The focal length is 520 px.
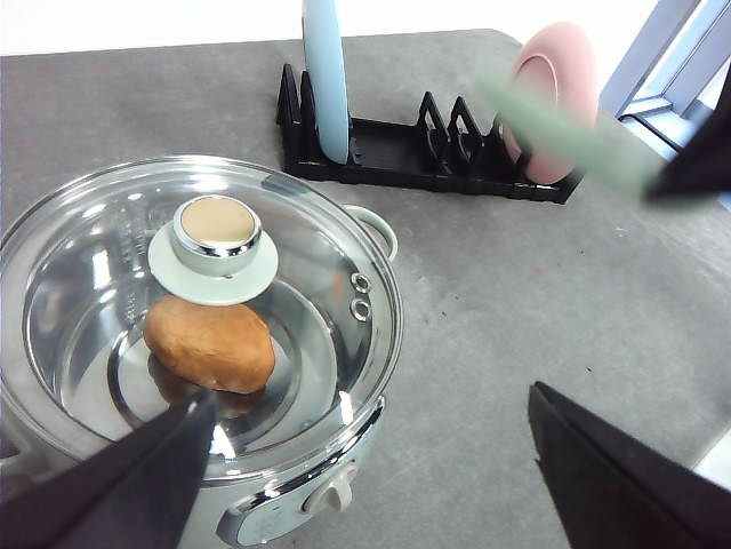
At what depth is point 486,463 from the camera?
451mm

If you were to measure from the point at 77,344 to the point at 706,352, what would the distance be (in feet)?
2.17

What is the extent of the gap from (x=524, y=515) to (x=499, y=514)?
0.075 ft

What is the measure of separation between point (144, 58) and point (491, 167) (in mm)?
495

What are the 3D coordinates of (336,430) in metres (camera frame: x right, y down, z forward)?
(-0.025, 0.090, 0.296)

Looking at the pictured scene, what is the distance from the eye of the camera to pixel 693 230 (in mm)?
804

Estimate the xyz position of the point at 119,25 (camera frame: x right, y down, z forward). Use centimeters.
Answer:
(-34.5, -32.8, 68.9)

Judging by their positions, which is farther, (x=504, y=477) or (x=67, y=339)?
(x=504, y=477)

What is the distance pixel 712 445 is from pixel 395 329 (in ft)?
1.34

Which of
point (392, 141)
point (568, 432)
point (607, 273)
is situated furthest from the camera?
point (392, 141)

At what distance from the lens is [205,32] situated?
2.527 ft

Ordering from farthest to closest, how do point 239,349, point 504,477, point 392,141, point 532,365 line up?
point 392,141 > point 532,365 > point 504,477 > point 239,349

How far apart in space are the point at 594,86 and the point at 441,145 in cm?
19.1

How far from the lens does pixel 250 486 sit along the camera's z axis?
26.5 centimetres

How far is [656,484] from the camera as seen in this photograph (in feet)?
0.27

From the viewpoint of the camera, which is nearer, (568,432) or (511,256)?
(568,432)

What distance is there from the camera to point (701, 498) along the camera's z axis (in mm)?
78

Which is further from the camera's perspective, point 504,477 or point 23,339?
point 504,477

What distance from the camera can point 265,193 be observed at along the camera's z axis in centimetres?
40.5

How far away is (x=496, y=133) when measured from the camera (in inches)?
29.58

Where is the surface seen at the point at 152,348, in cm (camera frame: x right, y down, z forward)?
(-15.5, 5.1, 35.4)

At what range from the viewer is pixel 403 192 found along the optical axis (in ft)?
2.20

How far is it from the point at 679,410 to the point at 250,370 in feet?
1.51
